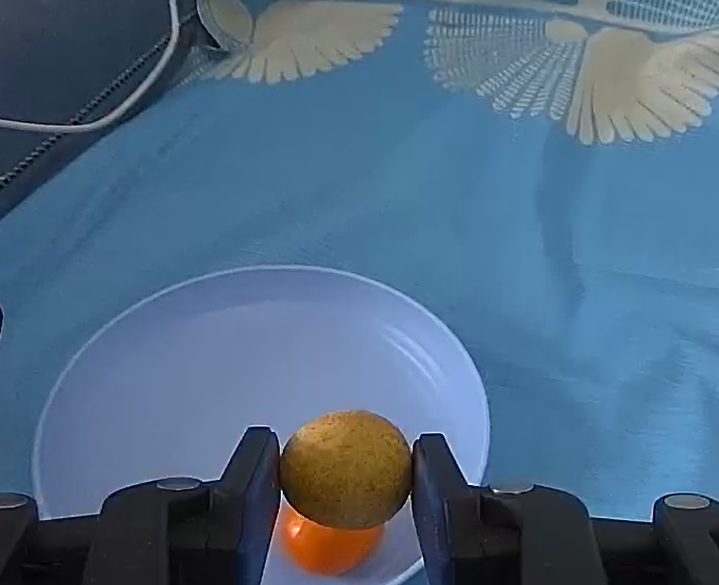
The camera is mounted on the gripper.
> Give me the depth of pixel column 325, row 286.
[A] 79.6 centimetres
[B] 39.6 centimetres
B
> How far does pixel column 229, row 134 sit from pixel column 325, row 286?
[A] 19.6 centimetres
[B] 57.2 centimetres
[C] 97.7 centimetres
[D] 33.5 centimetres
A
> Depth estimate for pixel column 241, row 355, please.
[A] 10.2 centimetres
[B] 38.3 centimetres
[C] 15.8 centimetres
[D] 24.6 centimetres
B
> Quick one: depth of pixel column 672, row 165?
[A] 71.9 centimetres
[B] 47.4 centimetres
B
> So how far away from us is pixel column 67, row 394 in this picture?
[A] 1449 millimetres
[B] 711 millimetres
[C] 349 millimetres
C
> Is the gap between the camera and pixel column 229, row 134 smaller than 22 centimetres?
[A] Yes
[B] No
B
